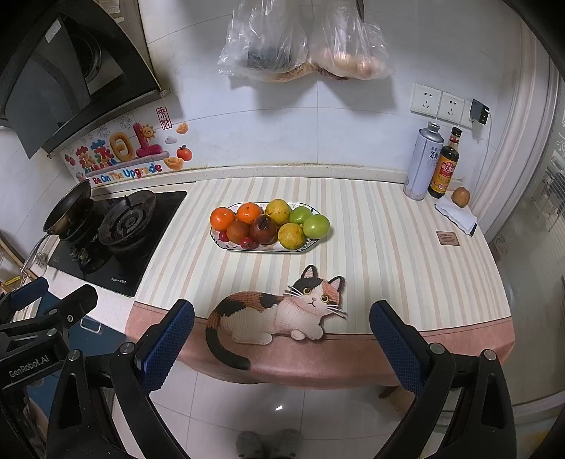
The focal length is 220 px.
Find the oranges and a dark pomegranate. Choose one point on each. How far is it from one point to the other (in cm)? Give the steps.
Oranges: at (222, 218), depth ≈ 50.9 cm
Dark pomegranate: at (263, 230), depth ≈ 46.5 cm
Gap across the image ≈ 10.6 cm
Depth gap = 50.9 − 46.5 = 4.4 cm
Straight-line distance = √(gap across the image² + depth gap²) = √(10.6² + 4.4²) = 11.5 cm
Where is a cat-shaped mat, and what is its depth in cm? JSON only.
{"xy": [268, 314], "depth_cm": 41.1}
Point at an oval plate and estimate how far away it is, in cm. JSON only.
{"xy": [226, 246], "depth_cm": 50.5}
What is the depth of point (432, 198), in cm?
58.1
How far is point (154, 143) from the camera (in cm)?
61.8
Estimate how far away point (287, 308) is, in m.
0.42
